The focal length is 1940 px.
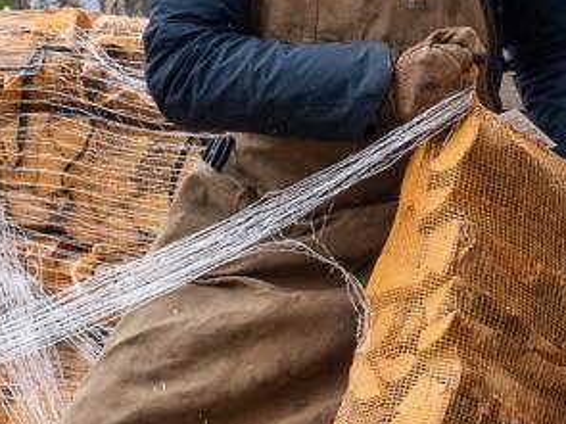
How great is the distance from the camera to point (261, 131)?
8.93 feet

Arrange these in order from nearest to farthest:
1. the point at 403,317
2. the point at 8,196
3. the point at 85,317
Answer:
1. the point at 403,317
2. the point at 85,317
3. the point at 8,196

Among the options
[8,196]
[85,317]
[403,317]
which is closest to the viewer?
[403,317]

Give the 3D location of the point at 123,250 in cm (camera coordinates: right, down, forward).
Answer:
(-33, 8, 404)

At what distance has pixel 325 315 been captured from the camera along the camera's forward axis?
2.78 meters

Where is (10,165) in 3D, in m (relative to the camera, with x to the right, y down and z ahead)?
(-0.57, -0.10, 4.14)

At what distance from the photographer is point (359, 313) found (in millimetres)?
2756

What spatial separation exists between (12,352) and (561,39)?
3.33 feet

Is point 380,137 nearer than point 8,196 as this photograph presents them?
Yes

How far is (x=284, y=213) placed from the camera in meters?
2.76

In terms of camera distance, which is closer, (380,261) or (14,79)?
(380,261)

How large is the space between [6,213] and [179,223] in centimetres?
117

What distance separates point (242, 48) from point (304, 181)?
224 mm

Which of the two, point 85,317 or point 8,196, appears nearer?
point 85,317

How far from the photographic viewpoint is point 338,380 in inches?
110

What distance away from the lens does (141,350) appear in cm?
274

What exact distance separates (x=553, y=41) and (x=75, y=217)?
1.30 m

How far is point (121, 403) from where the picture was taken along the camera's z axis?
2.66m

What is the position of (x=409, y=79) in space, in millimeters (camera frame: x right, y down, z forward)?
(170, -178, 2605)

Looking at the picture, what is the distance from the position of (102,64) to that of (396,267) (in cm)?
179

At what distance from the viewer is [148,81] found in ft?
9.10

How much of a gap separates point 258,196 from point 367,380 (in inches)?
19.7

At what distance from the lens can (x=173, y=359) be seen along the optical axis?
8.91 feet
